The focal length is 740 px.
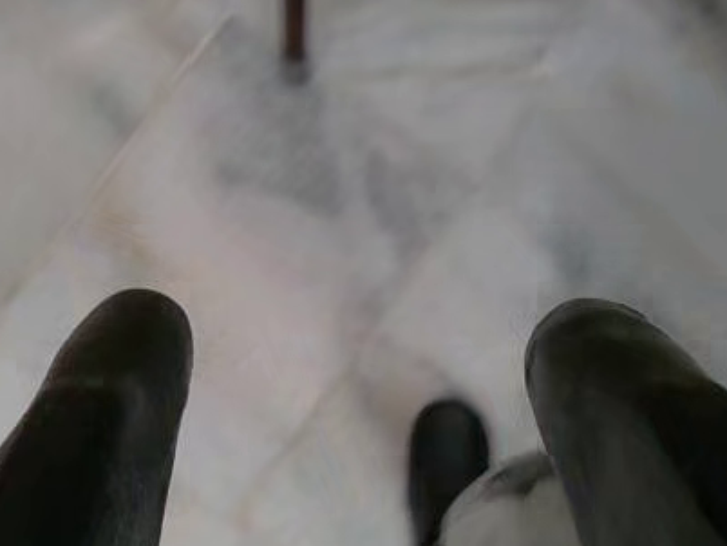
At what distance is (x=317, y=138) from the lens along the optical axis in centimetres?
64.8

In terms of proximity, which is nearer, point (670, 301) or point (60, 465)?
point (60, 465)

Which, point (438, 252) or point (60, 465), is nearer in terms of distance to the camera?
point (60, 465)

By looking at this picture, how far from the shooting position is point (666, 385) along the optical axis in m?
0.079

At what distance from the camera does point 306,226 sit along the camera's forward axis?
2.104 ft

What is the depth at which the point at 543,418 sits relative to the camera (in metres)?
0.101

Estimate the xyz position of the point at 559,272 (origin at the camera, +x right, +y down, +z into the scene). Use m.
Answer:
(0.167, 0.000, 0.642)

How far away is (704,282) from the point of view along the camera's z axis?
64.4cm

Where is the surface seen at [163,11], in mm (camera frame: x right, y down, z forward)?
(-181, -235, 656)

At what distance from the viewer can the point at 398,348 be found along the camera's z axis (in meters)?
0.633

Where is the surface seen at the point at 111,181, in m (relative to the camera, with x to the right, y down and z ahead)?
(-0.226, -0.082, 0.642)

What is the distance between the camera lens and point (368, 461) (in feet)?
2.041

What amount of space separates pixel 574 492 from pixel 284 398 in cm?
54.8

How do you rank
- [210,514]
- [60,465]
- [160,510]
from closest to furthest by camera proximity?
1. [60,465]
2. [160,510]
3. [210,514]

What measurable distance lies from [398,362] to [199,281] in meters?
0.188

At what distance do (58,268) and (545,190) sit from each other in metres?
0.433

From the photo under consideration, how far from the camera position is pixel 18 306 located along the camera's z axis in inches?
24.82

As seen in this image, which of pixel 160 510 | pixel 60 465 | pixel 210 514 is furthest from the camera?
pixel 210 514

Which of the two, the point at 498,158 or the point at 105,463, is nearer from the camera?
the point at 105,463

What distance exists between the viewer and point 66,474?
60 millimetres

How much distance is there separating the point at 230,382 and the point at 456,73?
0.335 m

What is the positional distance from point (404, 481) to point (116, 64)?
1.474ft

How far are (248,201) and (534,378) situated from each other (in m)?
0.558
